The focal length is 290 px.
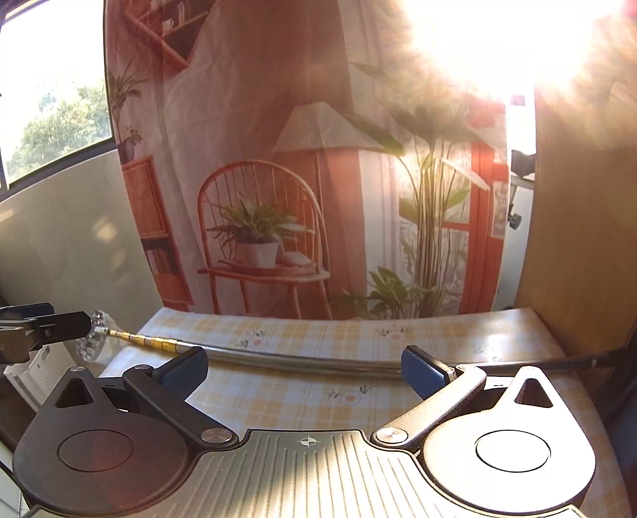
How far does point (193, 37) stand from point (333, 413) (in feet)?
3.277

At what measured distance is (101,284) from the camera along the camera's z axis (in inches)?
48.07

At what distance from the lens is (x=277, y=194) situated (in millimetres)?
800

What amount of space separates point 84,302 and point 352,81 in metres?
1.484

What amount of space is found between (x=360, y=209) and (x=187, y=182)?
0.542 metres

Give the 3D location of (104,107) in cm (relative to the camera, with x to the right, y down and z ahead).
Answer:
(-100.0, -85.1, 105.3)

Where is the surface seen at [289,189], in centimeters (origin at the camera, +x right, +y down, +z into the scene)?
(-4.1, -24.0, 78.2)

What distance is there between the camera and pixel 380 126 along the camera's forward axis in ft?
2.070

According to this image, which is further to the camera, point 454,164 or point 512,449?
point 454,164

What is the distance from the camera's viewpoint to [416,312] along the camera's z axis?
0.832 m

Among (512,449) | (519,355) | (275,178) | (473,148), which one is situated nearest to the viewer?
(512,449)

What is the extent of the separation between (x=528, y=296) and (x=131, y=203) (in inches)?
50.54

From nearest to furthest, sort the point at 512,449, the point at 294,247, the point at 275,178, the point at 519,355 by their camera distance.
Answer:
the point at 512,449
the point at 519,355
the point at 275,178
the point at 294,247

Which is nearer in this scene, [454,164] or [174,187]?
[454,164]

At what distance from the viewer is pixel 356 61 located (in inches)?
22.18

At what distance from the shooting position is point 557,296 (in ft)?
1.481

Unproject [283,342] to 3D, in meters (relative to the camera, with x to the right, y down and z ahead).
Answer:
(-0.042, 0.124, 0.576)

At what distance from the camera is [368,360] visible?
1.502 ft

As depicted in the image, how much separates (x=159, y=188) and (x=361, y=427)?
93.0 centimetres

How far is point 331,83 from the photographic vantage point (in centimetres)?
60.9

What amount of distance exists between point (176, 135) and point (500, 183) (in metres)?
0.927

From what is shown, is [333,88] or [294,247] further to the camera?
[294,247]

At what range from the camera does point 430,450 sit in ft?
0.168
